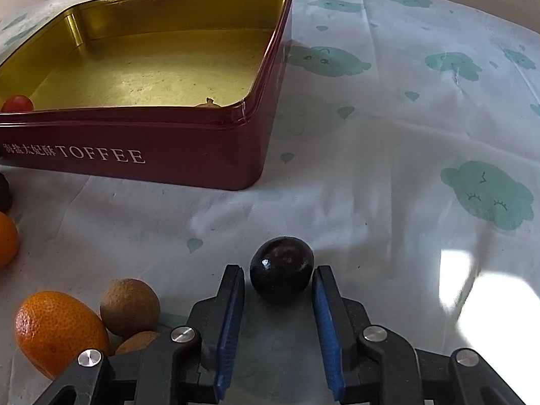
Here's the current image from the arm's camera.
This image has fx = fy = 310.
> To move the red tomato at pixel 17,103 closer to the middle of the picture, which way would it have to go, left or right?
right
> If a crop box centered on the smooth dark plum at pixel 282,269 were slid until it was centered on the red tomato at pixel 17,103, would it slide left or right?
left
